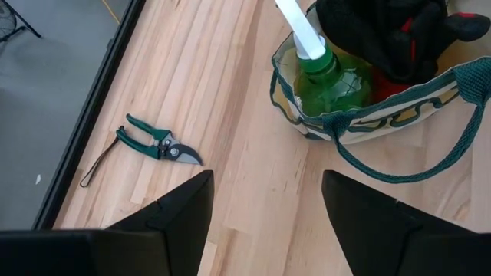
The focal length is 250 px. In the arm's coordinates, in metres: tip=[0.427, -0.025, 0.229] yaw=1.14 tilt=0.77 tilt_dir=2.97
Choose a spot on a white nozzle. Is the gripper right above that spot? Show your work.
White nozzle: pixel (309, 44)
Where the gripper would land: (299, 221)
Offset right in the picture ≈ 0.027 m
Offset up in the picture ≈ 0.124 m
Picture right, in the arm's axes = (cos(yaw), sin(yaw)) = (cos(1.14), sin(1.14)) = (0.418, 0.909)
Picture up, in the arm's axes = (-sin(yaw), cos(yaw)) = (-0.909, 0.418)
Move = offset right × picture right + offset up × picture up = 0.027 × (0.418, 0.909) + 0.124 × (-0.909, 0.418) = (-0.101, 0.076) m
Target = tip + move = (0.427, -0.025) + (-0.101, 0.076) = (0.326, 0.051) m
Length of the move = √((-0.101)² + 0.076²) = 0.126 m
Lined up (within 0.02 m)? 0.126 ≥ 0.02, so no
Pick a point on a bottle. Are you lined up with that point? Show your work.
Bottle: pixel (333, 80)
Where the gripper would land: (299, 221)
Offset right in the picture ≈ 0.049 m
Offset up in the picture ≈ 0.125 m
Picture right, in the arm's axes = (cos(yaw), sin(yaw)) = (cos(1.14), sin(1.14)) = (0.418, 0.909)
Picture up, in the arm's axes = (-sin(yaw), cos(yaw)) = (-0.909, 0.418)
Move = offset right × picture right + offset up × picture up = 0.049 × (0.418, 0.909) + 0.125 × (-0.909, 0.418) = (-0.093, 0.097) m
Target = tip + move = (0.427, -0.025) + (-0.093, 0.097) = (0.334, 0.072) m
Length of the move = √((-0.093)² + 0.097²) = 0.134 m
Lined up (within 0.02 m)? 0.134 ≥ 0.02, so no
